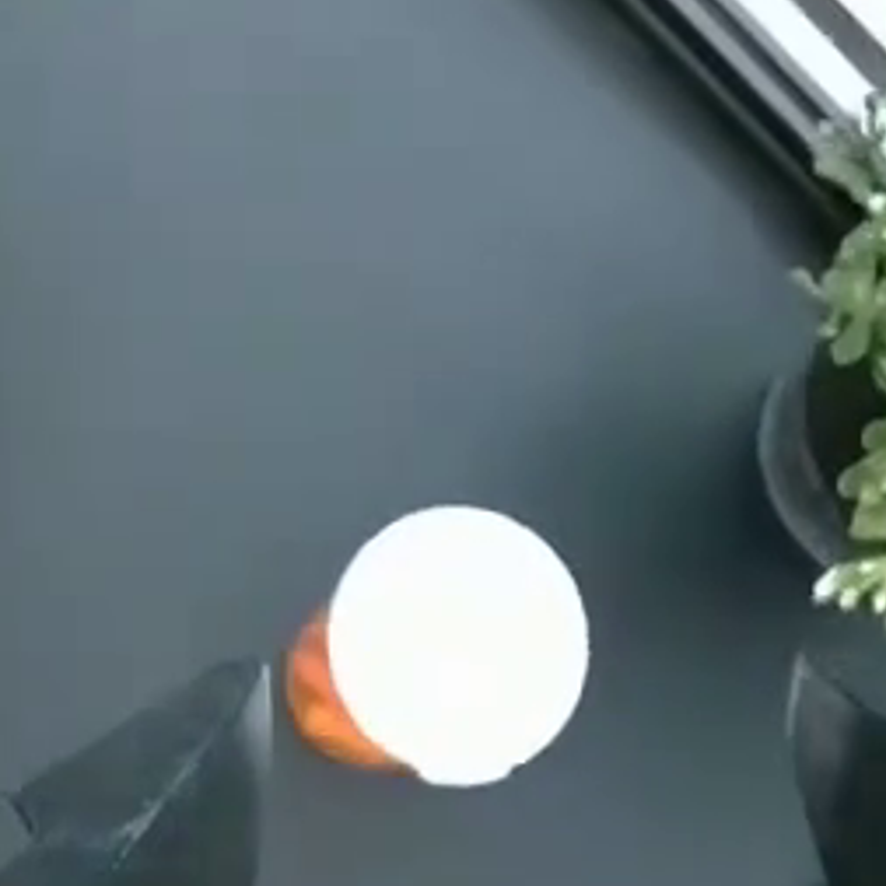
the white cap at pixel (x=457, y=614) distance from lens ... 0.189 m
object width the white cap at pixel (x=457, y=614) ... 0.045 m
